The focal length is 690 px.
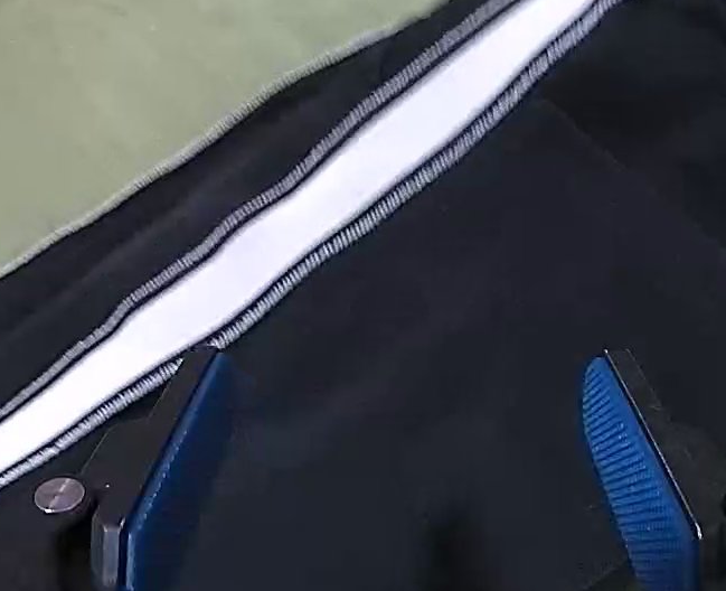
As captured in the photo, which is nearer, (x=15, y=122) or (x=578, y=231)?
(x=578, y=231)

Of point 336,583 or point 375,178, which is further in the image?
point 375,178

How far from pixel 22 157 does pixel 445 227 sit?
387 mm

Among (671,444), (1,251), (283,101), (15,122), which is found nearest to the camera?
(671,444)

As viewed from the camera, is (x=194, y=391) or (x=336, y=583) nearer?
(x=194, y=391)

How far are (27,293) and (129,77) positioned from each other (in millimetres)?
218

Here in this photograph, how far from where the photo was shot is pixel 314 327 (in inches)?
10.23

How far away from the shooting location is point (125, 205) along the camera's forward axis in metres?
0.334

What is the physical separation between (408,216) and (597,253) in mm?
75

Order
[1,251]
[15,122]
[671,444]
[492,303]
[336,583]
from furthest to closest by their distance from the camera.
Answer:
[15,122] → [1,251] → [492,303] → [336,583] → [671,444]

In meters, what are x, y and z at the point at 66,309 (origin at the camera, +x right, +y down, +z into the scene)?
(-0.147, 0.011, 0.323)

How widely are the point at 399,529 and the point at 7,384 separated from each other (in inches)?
8.65

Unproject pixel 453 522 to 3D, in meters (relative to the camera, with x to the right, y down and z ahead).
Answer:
(0.026, 0.069, 0.202)

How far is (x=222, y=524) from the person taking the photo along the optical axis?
230mm

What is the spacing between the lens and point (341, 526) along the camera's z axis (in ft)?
0.704

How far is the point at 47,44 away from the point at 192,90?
0.908 feet

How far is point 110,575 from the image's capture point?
0.074 m

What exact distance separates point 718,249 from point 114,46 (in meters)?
0.489

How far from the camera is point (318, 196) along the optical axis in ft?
0.935

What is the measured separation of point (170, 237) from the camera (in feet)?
1.034

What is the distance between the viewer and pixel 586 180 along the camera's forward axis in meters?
0.232

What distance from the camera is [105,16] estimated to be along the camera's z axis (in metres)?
0.565

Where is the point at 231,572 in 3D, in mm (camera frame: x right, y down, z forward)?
(-45, 94, 218)
